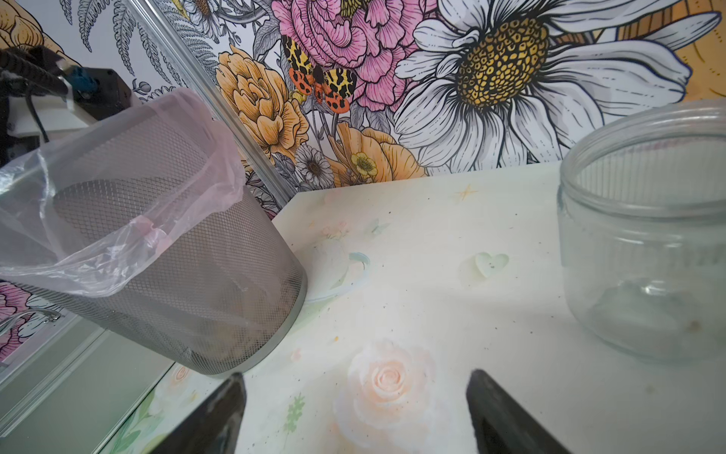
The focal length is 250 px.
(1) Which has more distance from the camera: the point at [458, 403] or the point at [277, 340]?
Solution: the point at [277, 340]
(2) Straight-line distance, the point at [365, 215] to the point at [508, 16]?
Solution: 31cm
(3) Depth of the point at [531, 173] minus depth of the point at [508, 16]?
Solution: 7cm
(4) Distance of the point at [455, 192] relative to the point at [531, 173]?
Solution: 10cm
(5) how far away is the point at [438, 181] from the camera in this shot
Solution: 43cm
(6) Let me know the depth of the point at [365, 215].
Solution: 48cm
